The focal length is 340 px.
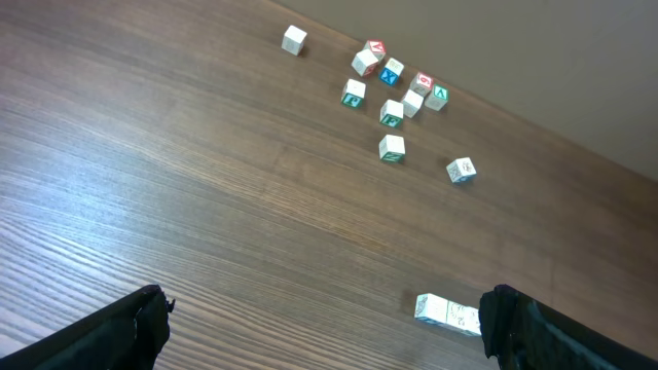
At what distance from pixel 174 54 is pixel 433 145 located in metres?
0.447

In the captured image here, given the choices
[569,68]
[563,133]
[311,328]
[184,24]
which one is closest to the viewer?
[311,328]

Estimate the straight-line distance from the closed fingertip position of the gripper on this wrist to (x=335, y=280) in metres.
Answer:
0.353

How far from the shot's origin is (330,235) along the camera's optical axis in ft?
1.508

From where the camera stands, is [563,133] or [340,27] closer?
[340,27]

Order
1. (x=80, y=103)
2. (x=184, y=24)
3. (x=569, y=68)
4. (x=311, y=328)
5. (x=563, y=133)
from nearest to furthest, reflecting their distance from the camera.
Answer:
1. (x=311, y=328)
2. (x=80, y=103)
3. (x=184, y=24)
4. (x=569, y=68)
5. (x=563, y=133)

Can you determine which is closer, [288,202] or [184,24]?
[288,202]

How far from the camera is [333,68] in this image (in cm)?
59.4

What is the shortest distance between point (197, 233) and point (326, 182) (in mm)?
189

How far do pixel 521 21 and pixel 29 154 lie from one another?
0.718 metres

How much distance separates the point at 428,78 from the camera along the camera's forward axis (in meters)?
0.617

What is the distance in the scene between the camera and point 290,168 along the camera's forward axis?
1.589 ft

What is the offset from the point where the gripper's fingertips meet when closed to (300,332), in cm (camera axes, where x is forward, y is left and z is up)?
(30.1, 3.4, -14.1)

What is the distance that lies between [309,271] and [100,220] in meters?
0.254

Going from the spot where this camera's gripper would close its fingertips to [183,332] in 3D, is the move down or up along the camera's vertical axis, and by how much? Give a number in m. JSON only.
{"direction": "down", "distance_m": 0.126}

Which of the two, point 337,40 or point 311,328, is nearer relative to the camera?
point 311,328

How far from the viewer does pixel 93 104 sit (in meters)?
0.435

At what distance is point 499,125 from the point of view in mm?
666

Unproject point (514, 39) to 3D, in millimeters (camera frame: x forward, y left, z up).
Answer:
(565, -315, 251)

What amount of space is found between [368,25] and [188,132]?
0.382 meters

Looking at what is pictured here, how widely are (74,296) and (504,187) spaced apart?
644 mm

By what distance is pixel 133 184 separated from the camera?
40.8 cm

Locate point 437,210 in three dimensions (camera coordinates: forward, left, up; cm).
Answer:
(53.2, -17.1, -3.8)

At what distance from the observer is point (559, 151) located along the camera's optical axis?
2.276 feet

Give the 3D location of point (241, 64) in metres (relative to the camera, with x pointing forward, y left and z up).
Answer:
(0.536, 0.144, 0.196)

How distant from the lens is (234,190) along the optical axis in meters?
0.445

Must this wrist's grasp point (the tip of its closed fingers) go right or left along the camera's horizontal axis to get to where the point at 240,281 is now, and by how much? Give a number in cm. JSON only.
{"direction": "left", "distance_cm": 10.7}
